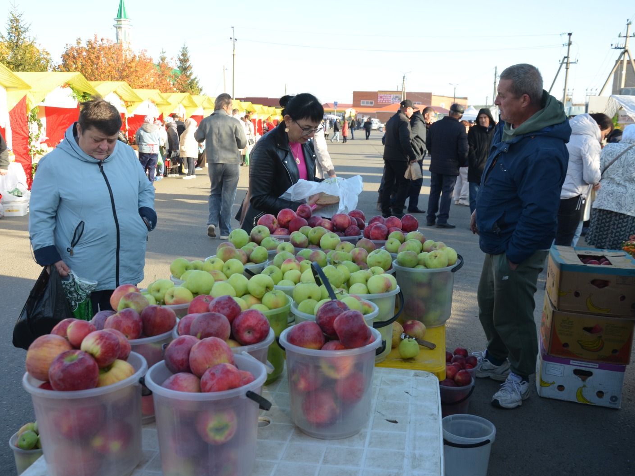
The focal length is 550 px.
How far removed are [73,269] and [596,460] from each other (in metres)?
3.36

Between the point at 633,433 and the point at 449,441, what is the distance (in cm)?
171

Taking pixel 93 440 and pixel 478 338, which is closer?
pixel 93 440

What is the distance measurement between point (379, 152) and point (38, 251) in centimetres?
3088

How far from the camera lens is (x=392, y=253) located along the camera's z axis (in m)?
3.27

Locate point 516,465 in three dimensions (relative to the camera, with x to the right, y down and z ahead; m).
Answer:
(1.19, 1.37, 3.28)

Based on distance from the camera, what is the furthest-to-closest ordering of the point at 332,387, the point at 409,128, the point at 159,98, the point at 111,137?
the point at 159,98
the point at 409,128
the point at 111,137
the point at 332,387

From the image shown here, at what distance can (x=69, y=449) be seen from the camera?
1.40 metres

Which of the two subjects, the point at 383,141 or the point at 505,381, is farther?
the point at 383,141

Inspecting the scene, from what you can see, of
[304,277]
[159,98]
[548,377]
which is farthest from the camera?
[159,98]

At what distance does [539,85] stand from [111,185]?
275 centimetres

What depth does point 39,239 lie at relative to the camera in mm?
3065

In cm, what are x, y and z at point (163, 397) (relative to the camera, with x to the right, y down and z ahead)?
(-39, 40, 139)

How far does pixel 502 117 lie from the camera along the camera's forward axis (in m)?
3.66

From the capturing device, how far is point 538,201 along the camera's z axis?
3.29m

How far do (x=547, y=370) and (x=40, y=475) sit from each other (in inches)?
141

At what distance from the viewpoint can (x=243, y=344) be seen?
1.77m

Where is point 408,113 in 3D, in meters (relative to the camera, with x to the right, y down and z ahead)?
(1.80, -2.45, 10.81)

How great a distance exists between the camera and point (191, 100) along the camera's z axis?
22.7 meters

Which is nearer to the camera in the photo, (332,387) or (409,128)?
(332,387)

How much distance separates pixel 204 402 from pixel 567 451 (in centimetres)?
294

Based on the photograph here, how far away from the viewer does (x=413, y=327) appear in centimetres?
283

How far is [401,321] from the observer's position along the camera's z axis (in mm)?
2996
